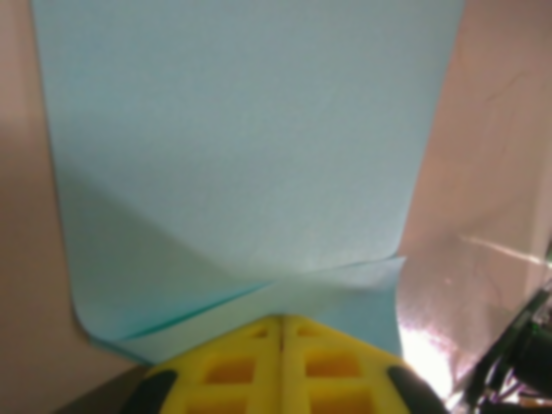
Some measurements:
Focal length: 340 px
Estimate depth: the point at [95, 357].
61 millimetres
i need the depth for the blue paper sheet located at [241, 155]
68 millimetres
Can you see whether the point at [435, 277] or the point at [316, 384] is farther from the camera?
the point at [435, 277]
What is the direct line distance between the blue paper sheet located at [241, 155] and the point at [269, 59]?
19 millimetres
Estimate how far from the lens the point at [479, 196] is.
166 millimetres
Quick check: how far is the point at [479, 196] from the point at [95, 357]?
172 millimetres
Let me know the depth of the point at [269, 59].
65 millimetres
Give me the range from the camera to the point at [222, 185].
67 millimetres
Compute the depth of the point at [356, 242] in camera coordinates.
106 millimetres
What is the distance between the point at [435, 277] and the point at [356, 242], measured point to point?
79 millimetres
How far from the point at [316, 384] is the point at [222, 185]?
40 millimetres
